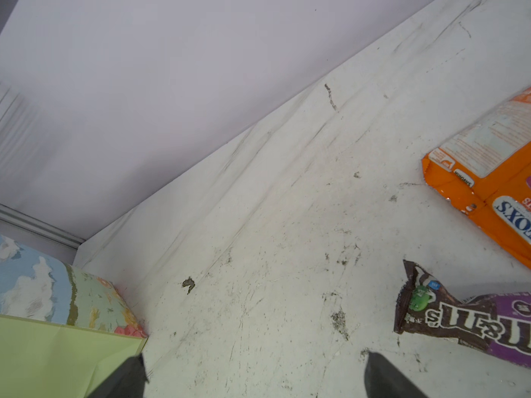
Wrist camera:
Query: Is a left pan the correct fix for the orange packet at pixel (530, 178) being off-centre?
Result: no
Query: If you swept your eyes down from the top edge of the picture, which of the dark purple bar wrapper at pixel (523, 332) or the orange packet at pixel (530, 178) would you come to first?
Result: the orange packet
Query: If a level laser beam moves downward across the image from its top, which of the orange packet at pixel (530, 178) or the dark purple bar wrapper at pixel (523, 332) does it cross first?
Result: the orange packet
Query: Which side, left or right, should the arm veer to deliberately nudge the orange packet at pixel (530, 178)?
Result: right
